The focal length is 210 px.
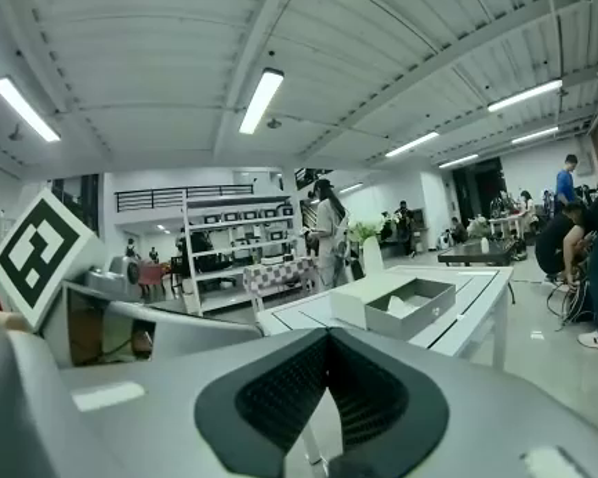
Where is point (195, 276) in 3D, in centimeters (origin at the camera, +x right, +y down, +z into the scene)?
(-153.5, 56.6, 297.5)

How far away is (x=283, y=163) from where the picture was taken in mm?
4159

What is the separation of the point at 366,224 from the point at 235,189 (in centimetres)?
420.0

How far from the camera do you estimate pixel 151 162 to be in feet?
10.706

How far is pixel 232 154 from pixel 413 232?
423.4cm

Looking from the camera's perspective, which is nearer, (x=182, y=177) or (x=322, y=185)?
(x=322, y=185)

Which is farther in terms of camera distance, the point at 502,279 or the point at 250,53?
the point at 250,53

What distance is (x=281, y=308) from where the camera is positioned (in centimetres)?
71.1

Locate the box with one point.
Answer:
(409, 306)

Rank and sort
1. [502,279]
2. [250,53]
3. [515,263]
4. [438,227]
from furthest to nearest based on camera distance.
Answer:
[438,227] > [515,263] > [250,53] > [502,279]

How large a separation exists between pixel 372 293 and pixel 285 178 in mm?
3931

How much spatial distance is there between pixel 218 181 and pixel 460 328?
203.37 inches

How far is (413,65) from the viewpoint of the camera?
1.766m

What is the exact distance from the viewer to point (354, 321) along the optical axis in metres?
0.498

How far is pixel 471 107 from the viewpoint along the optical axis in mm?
2461

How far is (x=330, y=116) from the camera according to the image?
9.737ft

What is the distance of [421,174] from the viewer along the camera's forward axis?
419.8 centimetres

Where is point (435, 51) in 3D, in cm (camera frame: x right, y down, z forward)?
(143.7, -206.5, 147.3)
